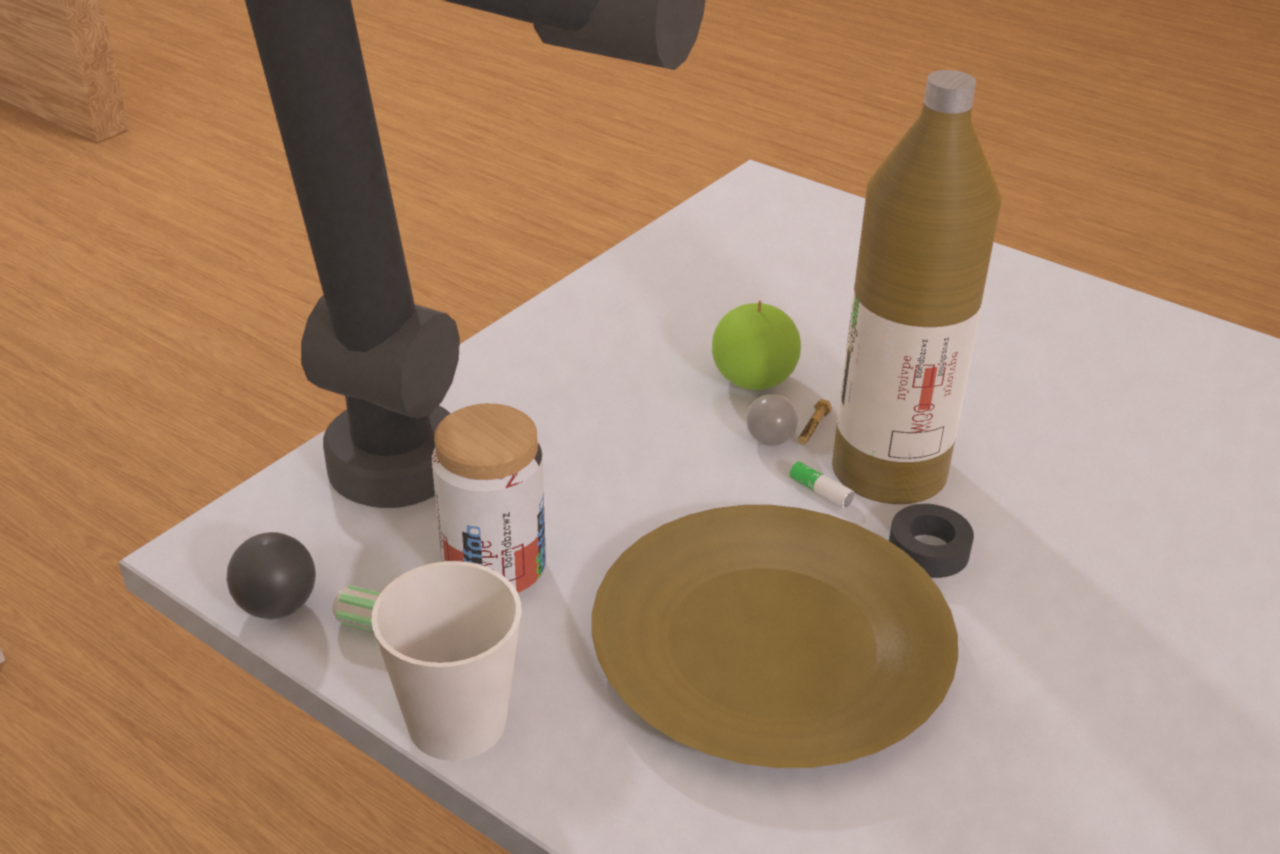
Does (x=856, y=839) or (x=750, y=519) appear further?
(x=750, y=519)

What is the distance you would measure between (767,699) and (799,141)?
235.7 cm

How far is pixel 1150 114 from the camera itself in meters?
3.211

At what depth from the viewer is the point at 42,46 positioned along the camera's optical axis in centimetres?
294.5

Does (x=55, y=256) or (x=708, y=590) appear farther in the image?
(x=55, y=256)

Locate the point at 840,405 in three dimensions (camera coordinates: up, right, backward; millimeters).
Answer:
(16, 147, -1021)

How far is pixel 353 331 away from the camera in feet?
3.065

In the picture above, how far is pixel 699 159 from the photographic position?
117.65 inches

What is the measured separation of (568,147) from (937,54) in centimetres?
105.5

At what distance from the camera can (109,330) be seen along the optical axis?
2423 mm

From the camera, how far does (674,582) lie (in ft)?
3.092

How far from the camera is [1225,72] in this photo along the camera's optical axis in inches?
134.41

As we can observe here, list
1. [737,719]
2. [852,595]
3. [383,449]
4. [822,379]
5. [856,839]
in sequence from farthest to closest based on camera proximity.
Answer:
1. [822,379]
2. [383,449]
3. [852,595]
4. [737,719]
5. [856,839]

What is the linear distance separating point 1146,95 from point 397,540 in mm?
2824

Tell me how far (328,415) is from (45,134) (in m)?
1.283

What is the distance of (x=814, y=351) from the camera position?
46.57 inches

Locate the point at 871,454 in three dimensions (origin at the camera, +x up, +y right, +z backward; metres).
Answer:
(-0.020, 0.167, -1.004)
